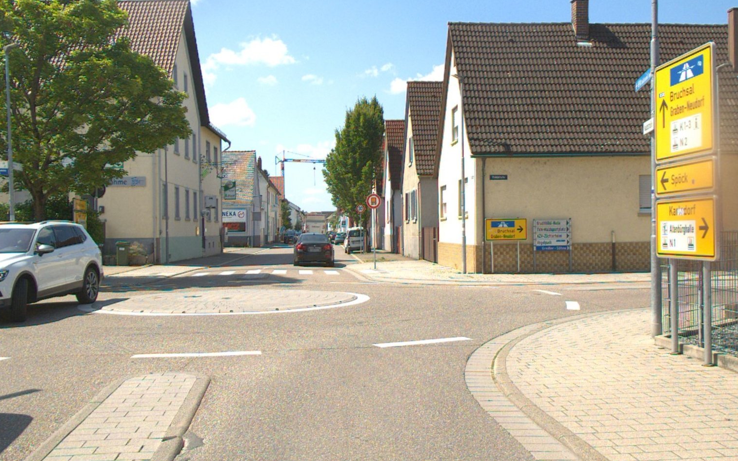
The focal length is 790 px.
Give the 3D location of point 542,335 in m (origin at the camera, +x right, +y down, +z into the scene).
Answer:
(2.43, 1.40, 11.01)

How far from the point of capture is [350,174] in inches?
2084

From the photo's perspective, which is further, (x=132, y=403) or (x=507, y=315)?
(x=507, y=315)

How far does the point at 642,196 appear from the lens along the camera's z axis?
26.7m

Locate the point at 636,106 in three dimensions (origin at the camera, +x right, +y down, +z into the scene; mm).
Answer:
(9477, -4185, 27739)

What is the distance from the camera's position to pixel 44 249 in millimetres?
14284

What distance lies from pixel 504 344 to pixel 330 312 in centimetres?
432

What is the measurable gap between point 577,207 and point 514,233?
7.80 feet

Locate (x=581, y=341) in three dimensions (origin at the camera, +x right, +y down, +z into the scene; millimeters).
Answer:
(2782, 1387, 10278)

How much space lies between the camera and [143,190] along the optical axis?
38.4 m

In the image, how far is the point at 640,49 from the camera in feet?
97.3

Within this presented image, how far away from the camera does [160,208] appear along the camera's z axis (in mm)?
38530

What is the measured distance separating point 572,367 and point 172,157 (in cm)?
3567

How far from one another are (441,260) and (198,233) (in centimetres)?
1990

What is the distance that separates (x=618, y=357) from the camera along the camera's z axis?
898 centimetres

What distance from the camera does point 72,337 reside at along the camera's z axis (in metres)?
11.6

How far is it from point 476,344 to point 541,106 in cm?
1844

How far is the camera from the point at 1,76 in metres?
22.5

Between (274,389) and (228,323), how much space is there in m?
5.37

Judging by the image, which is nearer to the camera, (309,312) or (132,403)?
(132,403)

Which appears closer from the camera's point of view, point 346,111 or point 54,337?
point 54,337

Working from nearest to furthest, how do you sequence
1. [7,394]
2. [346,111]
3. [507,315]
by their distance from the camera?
[7,394] < [507,315] < [346,111]

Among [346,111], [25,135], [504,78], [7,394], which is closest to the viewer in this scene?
[7,394]
